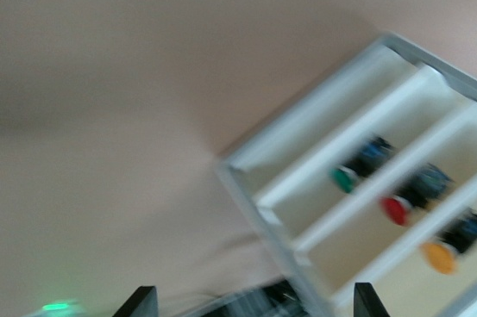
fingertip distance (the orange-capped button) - 10.7 inches.
